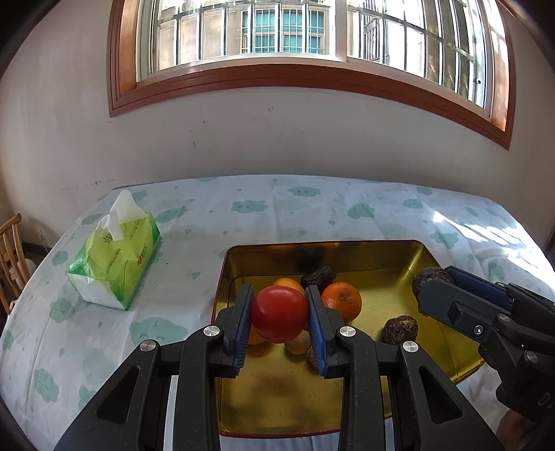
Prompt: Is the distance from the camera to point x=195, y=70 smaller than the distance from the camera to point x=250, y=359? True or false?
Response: false

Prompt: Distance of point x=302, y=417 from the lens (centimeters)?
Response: 12.4

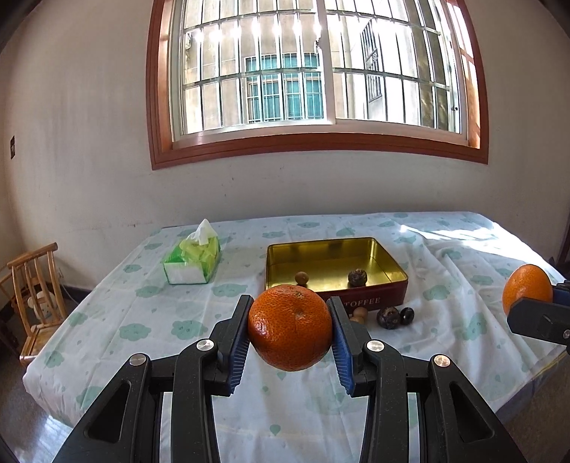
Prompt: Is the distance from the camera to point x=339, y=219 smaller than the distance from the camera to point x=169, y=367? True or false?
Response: false

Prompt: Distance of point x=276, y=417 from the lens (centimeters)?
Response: 18.9

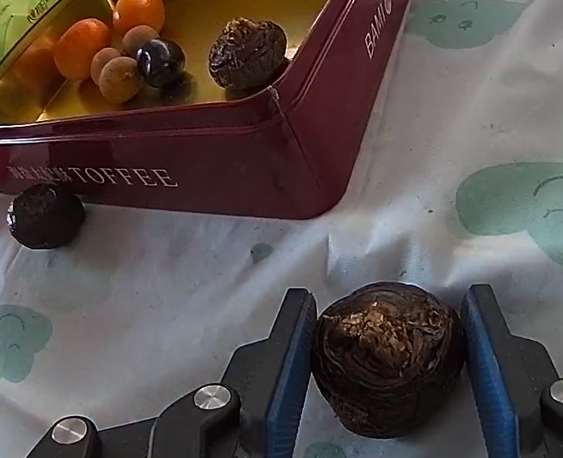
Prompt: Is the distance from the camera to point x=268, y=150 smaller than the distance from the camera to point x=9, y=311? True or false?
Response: true

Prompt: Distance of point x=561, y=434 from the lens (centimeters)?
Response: 6.5

